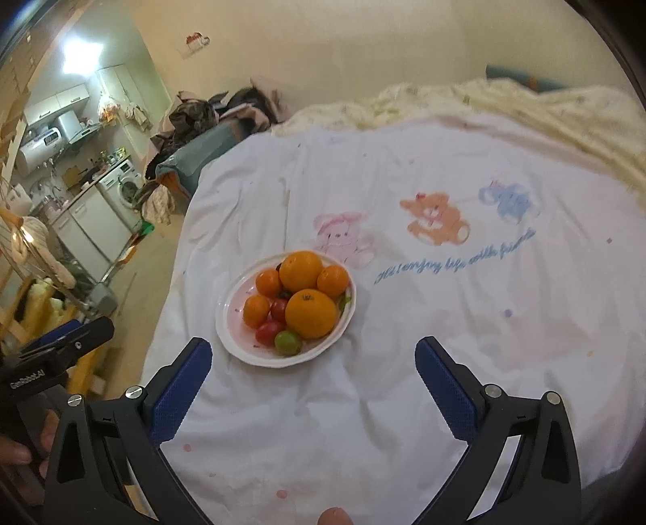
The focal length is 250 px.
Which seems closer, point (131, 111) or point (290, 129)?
point (290, 129)

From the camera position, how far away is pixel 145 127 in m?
2.187

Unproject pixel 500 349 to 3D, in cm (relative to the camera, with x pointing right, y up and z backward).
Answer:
(20.3, -8.8, -20.4)

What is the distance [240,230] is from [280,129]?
22.96 inches

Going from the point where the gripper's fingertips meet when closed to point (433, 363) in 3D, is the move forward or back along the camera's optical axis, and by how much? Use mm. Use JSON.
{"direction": "back", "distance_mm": 38}

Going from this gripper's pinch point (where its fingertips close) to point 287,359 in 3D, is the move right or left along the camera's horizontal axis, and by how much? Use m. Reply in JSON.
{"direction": "left", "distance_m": 0.031}

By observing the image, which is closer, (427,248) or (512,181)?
(427,248)

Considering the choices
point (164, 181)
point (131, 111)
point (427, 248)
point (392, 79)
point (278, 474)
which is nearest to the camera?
point (278, 474)

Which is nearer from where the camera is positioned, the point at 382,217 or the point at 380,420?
the point at 380,420

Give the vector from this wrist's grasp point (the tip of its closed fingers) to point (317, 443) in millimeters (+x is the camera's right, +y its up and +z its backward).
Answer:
(3, -138, -75)

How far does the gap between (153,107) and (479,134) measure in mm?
3635

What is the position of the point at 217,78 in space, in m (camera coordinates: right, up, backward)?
(-0.633, 1.255, -1.193)

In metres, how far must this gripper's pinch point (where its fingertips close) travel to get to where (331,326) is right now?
0.165

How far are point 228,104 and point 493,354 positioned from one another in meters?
1.541

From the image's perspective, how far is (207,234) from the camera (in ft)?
1.679

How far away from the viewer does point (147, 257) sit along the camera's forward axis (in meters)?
1.789

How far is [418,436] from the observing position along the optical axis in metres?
0.175

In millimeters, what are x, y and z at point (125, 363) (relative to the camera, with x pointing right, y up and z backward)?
(-1057, -530, -1029)

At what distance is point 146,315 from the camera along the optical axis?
1.250m

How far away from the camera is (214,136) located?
0.676 meters

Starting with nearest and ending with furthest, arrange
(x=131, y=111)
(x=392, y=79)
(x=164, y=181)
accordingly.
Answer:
(x=164, y=181) < (x=392, y=79) < (x=131, y=111)

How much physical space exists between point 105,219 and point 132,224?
36.6cm

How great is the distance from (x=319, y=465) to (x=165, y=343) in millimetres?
290

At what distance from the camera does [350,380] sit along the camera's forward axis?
0.252m

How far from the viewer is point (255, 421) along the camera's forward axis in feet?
0.780

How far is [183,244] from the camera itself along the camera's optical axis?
51.3 cm

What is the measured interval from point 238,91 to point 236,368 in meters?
1.571
